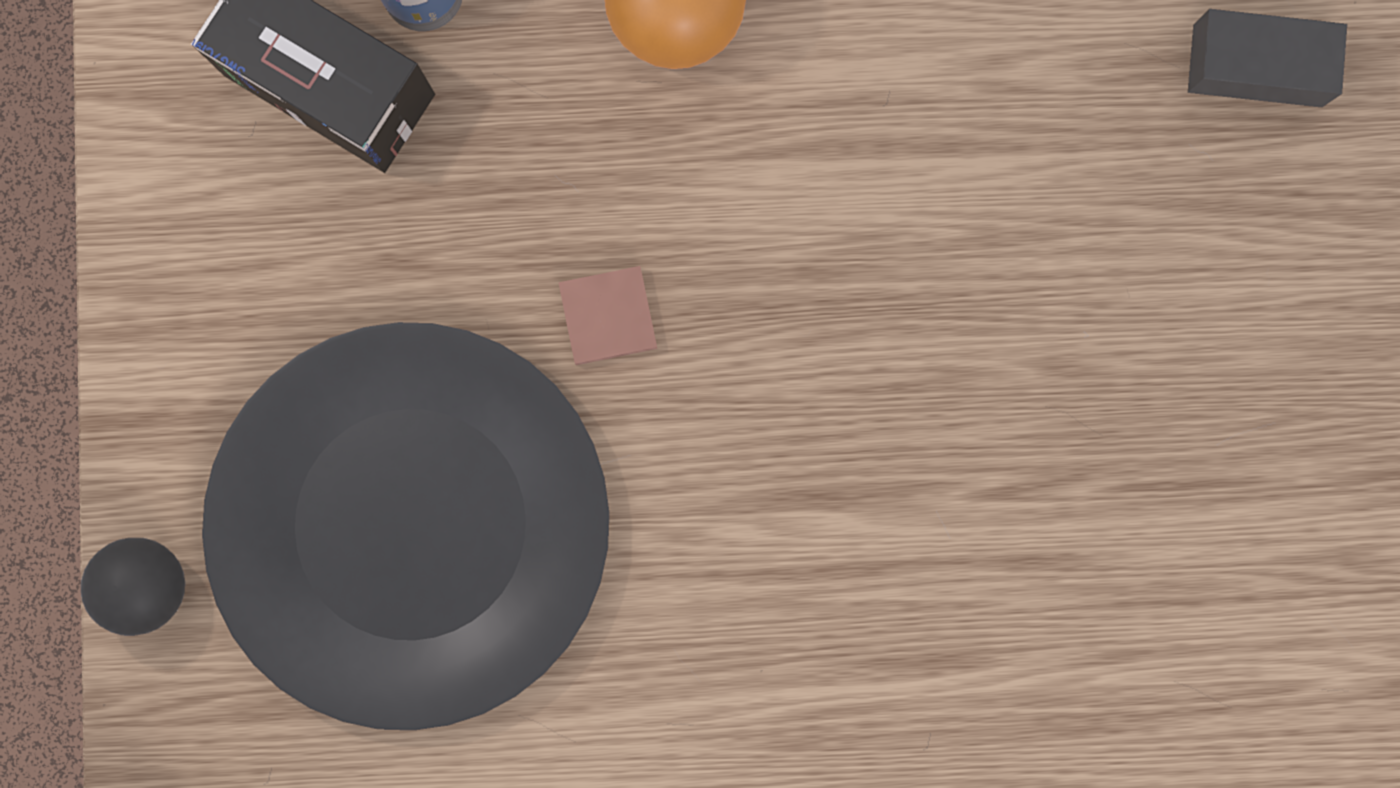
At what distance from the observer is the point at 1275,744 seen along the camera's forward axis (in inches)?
35.19

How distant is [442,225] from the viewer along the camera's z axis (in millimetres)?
920

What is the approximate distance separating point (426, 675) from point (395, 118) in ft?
1.074

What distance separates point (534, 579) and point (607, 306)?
16.9cm

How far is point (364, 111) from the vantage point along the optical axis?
0.862 meters

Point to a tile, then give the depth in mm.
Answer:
(607, 315), 906 mm

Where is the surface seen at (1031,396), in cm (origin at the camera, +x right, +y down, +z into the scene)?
(20.1, 0.2, 91.2)

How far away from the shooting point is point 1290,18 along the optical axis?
903 mm

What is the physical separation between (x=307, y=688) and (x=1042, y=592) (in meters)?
0.438

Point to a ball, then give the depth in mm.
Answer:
[132, 586], 845 mm

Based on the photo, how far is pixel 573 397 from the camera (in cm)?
91.1

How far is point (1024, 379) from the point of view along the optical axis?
0.913 m

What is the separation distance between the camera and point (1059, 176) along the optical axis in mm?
924

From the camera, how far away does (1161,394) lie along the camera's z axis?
2.994 ft

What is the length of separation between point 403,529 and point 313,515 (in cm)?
5.4

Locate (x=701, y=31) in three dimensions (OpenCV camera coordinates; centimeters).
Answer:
(0.1, -20.8, 86.6)
